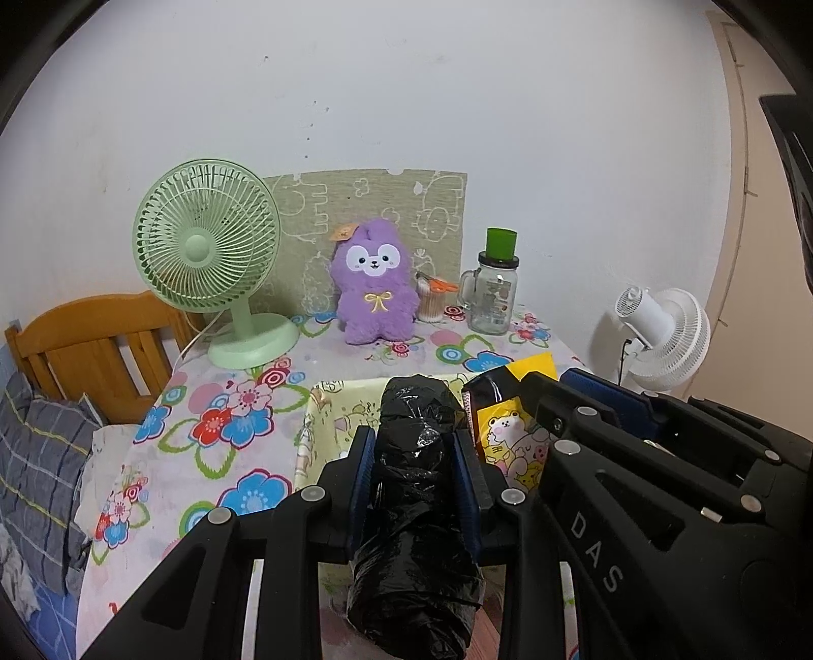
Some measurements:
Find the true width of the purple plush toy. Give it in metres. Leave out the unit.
0.129
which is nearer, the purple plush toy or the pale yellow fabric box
pale yellow fabric box
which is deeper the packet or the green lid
green lid
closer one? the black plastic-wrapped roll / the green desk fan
black plastic-wrapped roll
